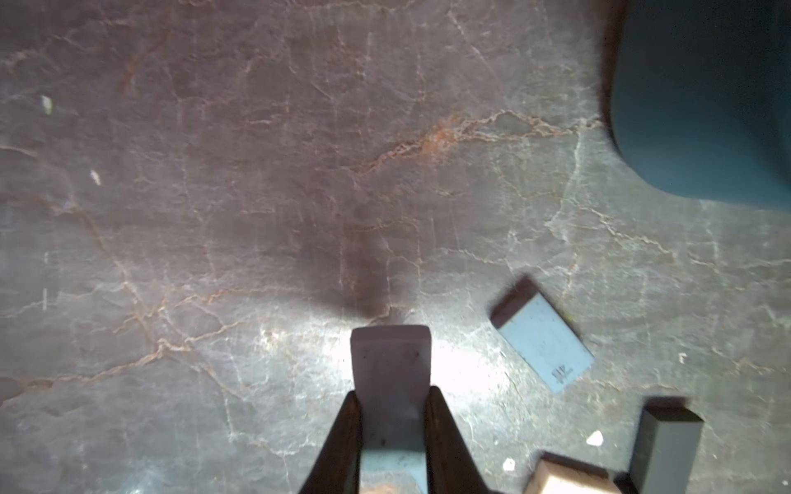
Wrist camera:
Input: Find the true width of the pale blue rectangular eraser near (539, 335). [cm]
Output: 2.4 centimetres.
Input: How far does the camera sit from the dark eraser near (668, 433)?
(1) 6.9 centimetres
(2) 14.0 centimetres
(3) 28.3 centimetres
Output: (2)
